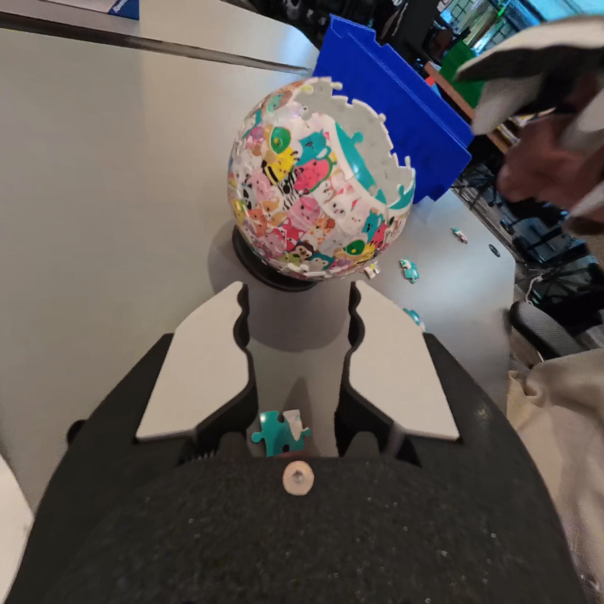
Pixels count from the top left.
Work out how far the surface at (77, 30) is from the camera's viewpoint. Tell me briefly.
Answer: Roughly 24.3 cm.
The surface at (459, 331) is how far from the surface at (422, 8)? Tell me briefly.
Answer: Looks like 220.8 cm.
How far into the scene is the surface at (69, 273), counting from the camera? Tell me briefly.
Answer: It's roughly 14.8 cm from the lens.
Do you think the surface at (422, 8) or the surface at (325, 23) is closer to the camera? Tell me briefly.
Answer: The surface at (422, 8), by the look of it.
